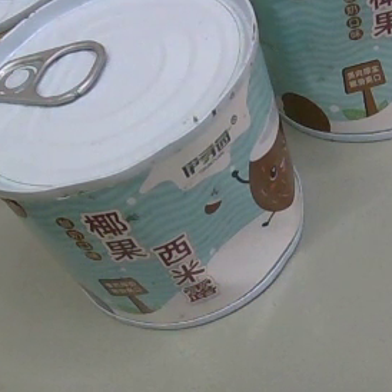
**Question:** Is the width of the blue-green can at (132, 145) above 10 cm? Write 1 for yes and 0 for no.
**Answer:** 0

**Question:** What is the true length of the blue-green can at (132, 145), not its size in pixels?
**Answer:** approximately 9.5 cm

